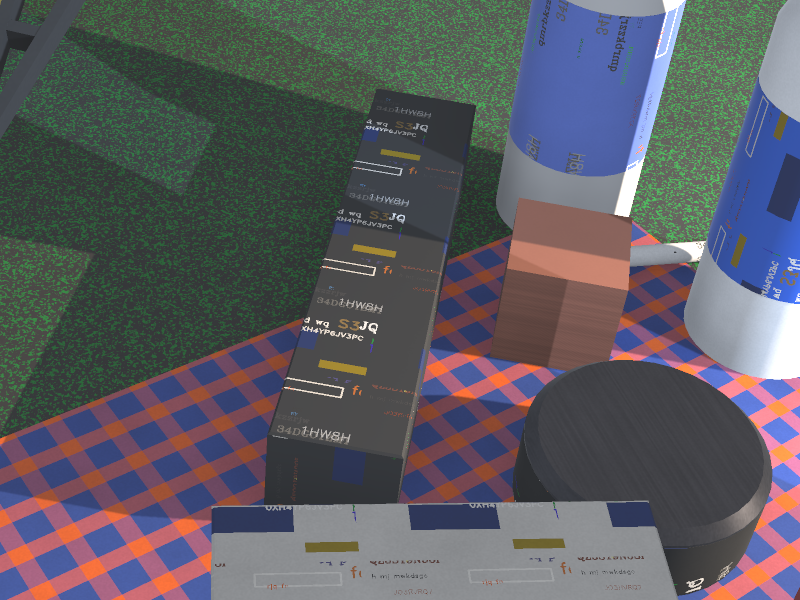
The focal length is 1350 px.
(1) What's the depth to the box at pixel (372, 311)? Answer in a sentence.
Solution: Its depth is about 48.6 cm.
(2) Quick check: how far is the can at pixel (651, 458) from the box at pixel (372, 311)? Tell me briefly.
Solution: Best guess: 11.2 cm.
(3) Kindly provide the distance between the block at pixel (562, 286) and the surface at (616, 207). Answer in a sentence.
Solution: My estimate is 9.0 cm.
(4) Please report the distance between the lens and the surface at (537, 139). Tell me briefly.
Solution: Depth: 55.8 cm.
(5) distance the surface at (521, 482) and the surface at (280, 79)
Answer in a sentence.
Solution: It's about 28.9 cm.
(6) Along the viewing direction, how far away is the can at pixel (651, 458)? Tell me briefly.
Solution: Maybe 44.9 cm.
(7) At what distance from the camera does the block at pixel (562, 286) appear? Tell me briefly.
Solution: 50.2 cm, roughly.
